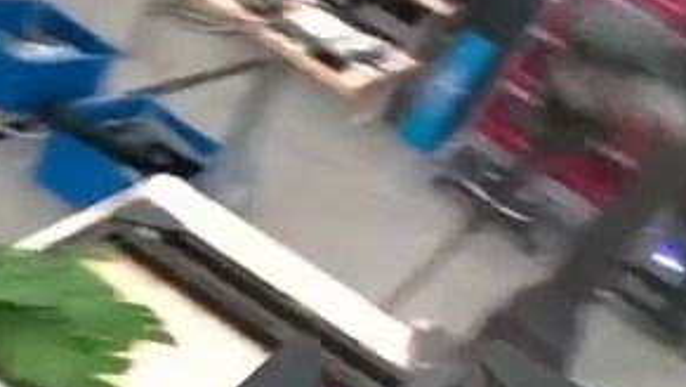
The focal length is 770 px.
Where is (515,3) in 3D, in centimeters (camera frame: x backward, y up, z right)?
(-431.9, 104.5, 95.0)

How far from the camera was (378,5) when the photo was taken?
4.08 meters

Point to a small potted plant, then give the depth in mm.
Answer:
(36, 319), 394 mm

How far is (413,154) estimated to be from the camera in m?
4.50

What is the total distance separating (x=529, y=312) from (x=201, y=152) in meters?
2.12

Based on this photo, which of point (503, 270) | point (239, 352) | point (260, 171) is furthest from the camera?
point (503, 270)

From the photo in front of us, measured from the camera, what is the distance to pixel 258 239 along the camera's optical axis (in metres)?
0.84

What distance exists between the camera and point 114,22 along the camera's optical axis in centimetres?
342.8

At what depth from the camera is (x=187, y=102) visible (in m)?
3.36

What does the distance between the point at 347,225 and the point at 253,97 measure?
1.05m

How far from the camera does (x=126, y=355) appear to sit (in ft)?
1.35

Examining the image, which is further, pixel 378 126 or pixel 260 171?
pixel 378 126

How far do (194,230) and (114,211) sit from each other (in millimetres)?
90

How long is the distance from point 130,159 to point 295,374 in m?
2.37

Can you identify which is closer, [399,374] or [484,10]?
[399,374]

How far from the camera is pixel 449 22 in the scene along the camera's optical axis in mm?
4325

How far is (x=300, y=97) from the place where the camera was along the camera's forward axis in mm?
4298

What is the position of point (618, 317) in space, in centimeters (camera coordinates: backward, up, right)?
(-386.3, -63.1, 139.8)
